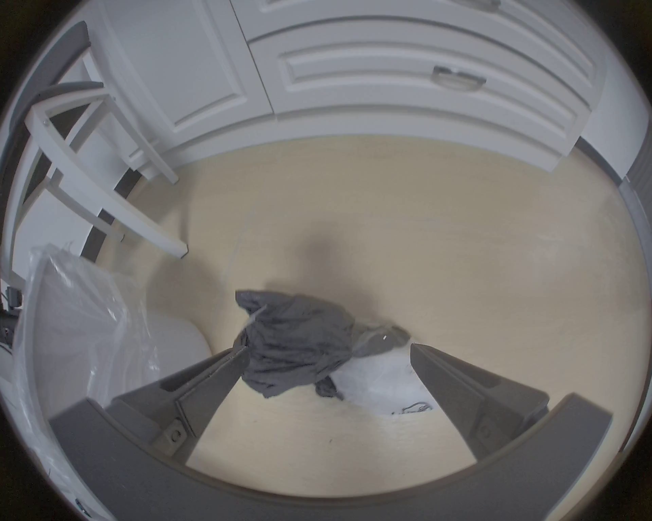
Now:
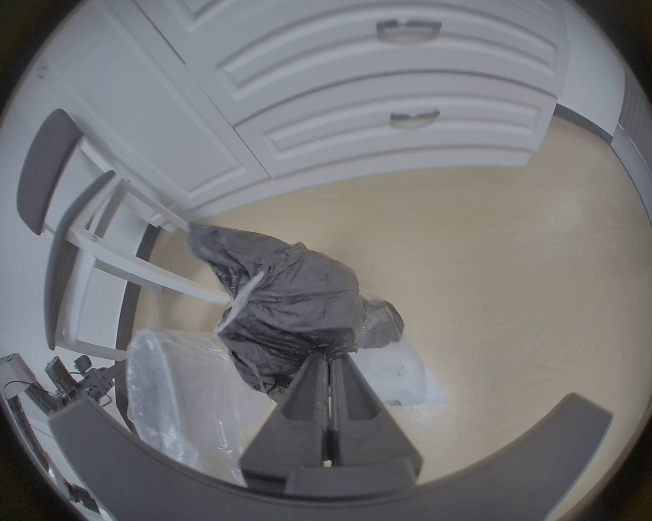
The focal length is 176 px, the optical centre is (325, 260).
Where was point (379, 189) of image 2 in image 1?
[403, 150]
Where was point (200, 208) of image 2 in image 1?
[184, 148]
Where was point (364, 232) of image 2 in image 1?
[383, 188]
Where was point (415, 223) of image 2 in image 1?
[447, 190]
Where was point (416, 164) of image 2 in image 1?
[448, 136]
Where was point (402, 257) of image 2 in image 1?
[432, 225]
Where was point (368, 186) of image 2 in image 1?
[391, 145]
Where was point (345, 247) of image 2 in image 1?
[355, 201]
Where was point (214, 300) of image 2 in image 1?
[168, 249]
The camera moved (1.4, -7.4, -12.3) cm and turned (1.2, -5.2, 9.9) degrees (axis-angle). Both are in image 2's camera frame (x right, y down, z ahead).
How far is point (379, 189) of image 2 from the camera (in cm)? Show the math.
Match in image 1: (403, 150)
Lens distortion: too large to triangulate
Estimated depth ~ 44.3 cm
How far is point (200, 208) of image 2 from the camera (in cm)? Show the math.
Match in image 1: (184, 148)
Lens distortion: too large to triangulate
Estimated depth ~ 61.5 cm
